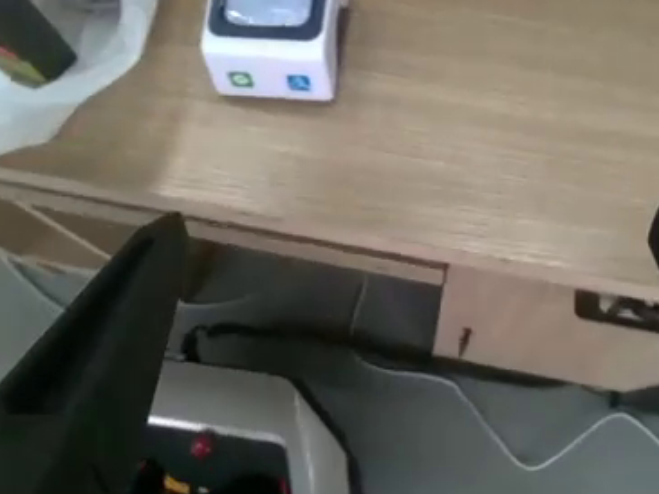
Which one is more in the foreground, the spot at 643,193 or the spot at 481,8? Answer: The spot at 643,193
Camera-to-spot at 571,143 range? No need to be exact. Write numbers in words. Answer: Forty-one centimetres
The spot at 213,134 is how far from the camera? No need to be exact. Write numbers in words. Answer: Forty-four centimetres
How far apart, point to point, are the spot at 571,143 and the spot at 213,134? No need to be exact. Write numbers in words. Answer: Twenty-six centimetres
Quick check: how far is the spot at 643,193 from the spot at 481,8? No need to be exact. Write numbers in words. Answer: Nineteen centimetres
